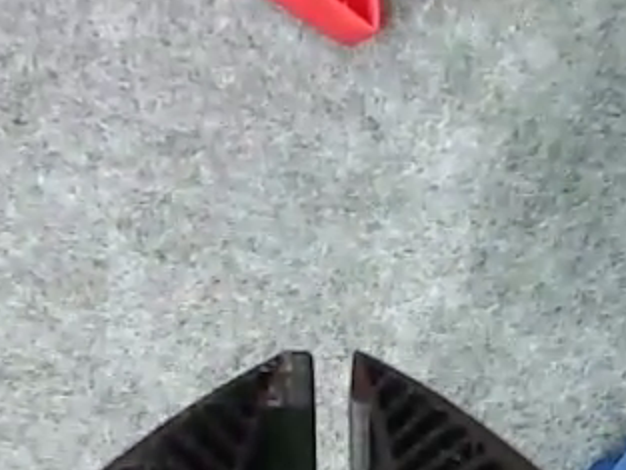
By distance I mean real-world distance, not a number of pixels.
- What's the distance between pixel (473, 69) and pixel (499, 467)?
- Around 3.6 inches.
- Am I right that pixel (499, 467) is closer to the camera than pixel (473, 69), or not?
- Yep.
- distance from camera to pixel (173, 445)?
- Around 4.3 inches.
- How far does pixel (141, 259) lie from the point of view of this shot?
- Around 7.5 inches.
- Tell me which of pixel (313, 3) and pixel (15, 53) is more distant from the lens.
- Pixel (15, 53).
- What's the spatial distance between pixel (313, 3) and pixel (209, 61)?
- Around 1.2 inches.
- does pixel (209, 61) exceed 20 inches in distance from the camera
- Nope.
